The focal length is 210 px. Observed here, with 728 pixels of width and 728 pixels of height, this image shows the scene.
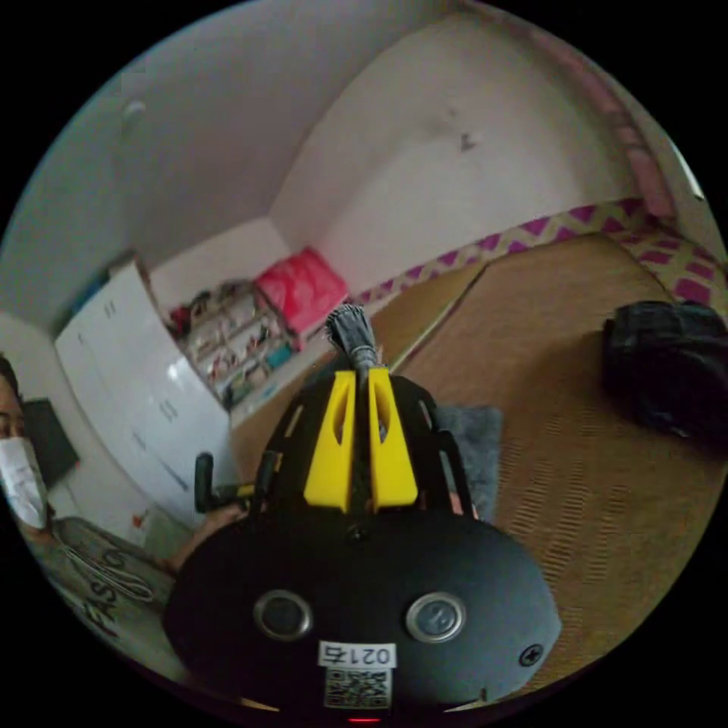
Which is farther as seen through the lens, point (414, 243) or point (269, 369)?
point (269, 369)

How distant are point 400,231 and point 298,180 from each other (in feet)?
5.603

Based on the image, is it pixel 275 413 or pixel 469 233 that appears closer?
pixel 275 413

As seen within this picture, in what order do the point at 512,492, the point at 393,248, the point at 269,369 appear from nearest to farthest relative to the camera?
1. the point at 512,492
2. the point at 393,248
3. the point at 269,369

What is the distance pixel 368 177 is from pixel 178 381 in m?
3.089

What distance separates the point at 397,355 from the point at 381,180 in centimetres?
198.7

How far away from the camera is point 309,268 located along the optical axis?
2937mm

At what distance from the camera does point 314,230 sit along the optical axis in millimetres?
2677

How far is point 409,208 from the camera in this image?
5.759ft

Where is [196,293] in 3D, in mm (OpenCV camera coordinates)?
(-2477, -1098, 2477)

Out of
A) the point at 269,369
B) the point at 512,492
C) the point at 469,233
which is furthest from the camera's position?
the point at 269,369

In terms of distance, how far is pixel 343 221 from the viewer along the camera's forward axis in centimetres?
229.4

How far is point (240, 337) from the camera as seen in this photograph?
2823 millimetres

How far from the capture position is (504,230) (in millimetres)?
1359

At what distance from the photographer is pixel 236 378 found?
2793 millimetres

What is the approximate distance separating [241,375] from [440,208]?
126.27 inches

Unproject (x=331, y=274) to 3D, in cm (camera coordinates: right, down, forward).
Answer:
(-50.0, -140.7, 303.4)

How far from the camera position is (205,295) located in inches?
97.46

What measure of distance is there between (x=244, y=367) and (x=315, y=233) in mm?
2208

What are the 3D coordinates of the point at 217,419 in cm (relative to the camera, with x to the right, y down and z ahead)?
(-177.4, 62.1, 218.7)

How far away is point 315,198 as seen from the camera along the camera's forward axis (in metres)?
2.253

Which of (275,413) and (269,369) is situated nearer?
(275,413)

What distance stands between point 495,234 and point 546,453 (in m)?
1.935
